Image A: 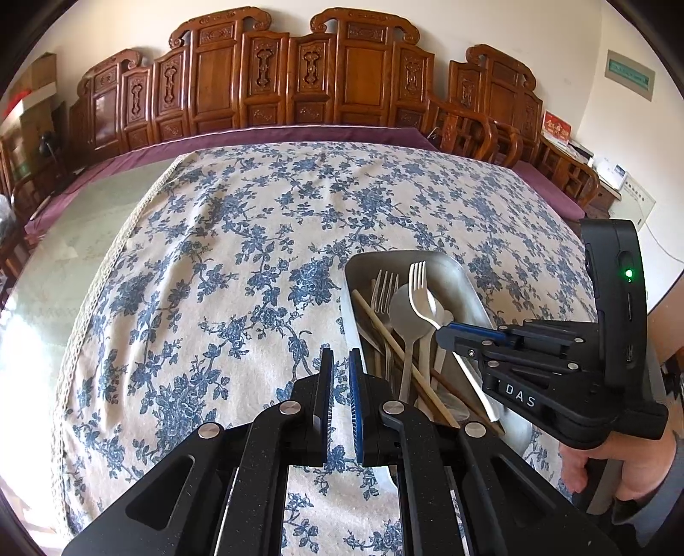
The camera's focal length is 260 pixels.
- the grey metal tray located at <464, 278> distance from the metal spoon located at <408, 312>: 0.072 m.
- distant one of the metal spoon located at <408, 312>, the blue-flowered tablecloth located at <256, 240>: The blue-flowered tablecloth.
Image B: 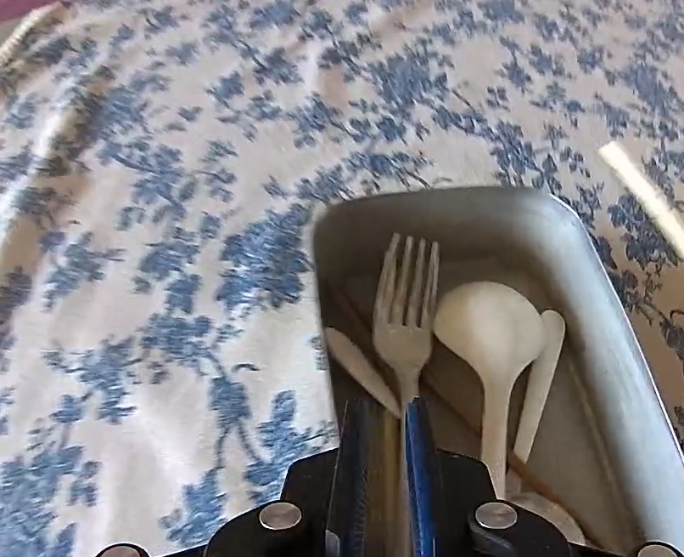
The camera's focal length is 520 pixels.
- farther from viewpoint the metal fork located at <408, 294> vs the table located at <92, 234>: The table.
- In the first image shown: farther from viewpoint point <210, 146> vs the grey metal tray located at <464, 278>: Point <210, 146>.
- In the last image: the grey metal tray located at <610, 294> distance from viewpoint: 0.195 m.
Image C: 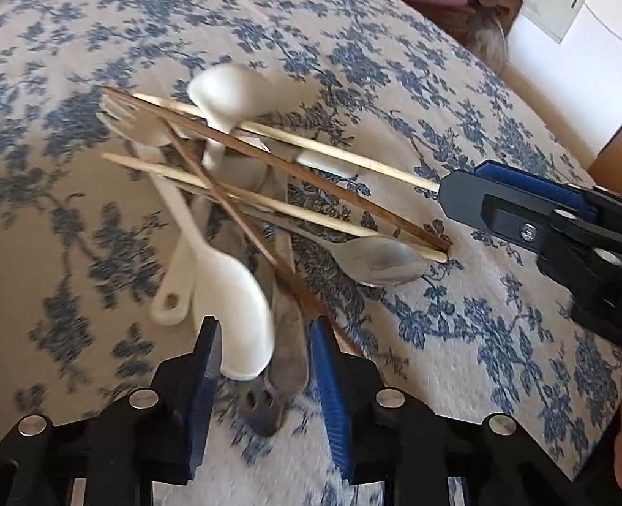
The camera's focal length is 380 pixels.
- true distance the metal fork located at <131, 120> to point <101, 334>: 0.112 m.
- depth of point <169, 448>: 0.067 m.
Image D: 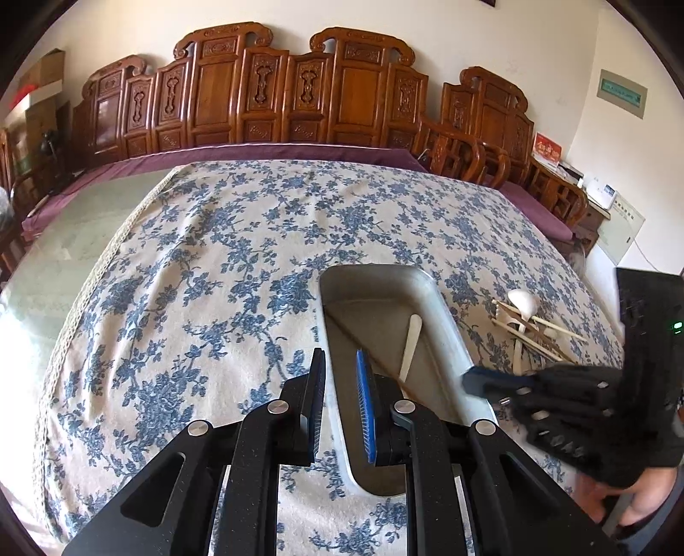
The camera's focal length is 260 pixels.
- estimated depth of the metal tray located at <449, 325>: 0.234 m.
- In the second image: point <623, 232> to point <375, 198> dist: 0.167 m.
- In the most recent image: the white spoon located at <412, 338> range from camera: 0.267 m.
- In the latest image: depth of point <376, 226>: 0.422 m.
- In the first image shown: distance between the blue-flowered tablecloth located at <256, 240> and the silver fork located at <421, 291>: 0.215 m.
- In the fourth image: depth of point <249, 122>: 1.006 m.
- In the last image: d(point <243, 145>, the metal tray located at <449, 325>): 1.179 m.
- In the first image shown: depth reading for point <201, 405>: 0.188 m.
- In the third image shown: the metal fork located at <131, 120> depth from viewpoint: 0.175 m.
